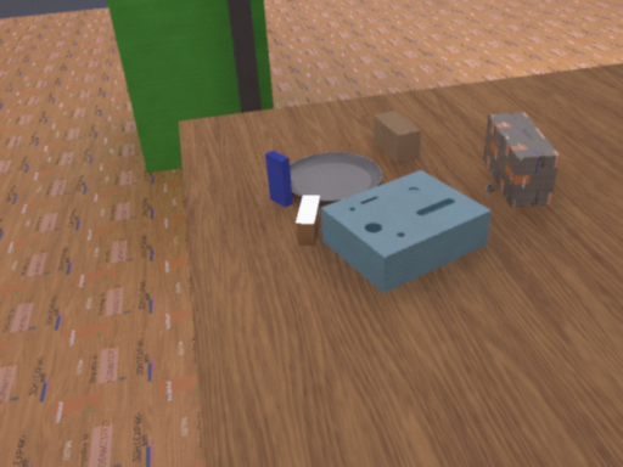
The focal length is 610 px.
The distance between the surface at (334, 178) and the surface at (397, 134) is 12.6 centimetres.
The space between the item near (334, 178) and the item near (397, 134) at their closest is 4.1 centimetres.
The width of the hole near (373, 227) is 2.3 centimetres.
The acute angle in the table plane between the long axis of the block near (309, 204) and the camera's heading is 9°.
